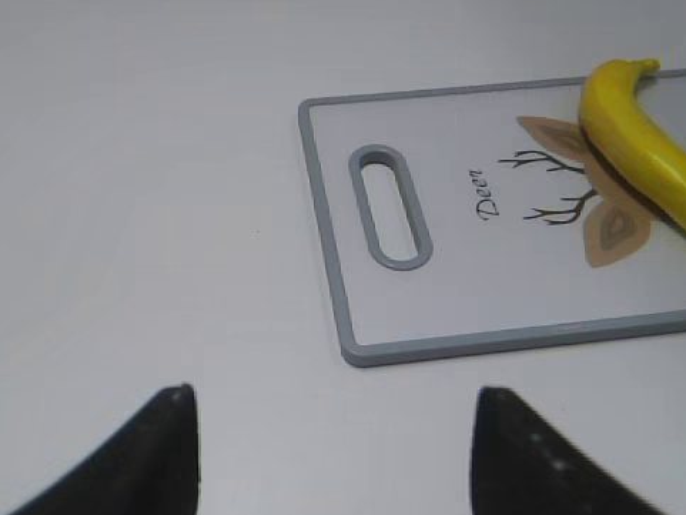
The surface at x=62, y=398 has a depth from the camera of 0.366m.
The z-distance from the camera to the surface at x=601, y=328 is 0.403m.
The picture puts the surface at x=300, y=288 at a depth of 0.418m.
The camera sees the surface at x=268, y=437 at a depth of 0.358m.
